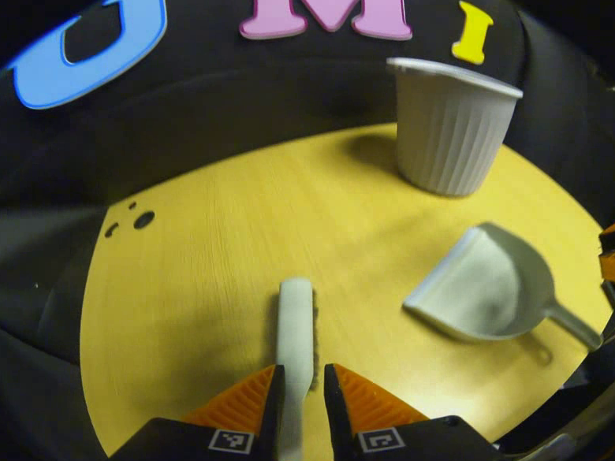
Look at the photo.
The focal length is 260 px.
quick q: the spot at x=314, y=78 farther from cam than the spot at x=147, y=88? True or false?
true
Distance, the spot at x=226, y=210 to the spot at x=212, y=131? Roughly is fine. Tell me briefly.
182 millimetres
how far the spot at x=314, y=78 from the spot at x=243, y=387
Roughly is fine. Tell me briefly.
About 512 millimetres.
Does the camera see the spot at x=243, y=387 at a greater distance than the spot at x=329, y=331? True or false?
false
How far back from the lens is the spot at x=212, y=131? Roughly is fine. Tell me briefly.
427 millimetres from the camera.
Range to the spot at x=329, y=143? Roughly is fine. Tell me briefly.
It's 535 millimetres away.
does the camera sit more than 600 millimetres from the spot at x=226, y=210
True or false?
false
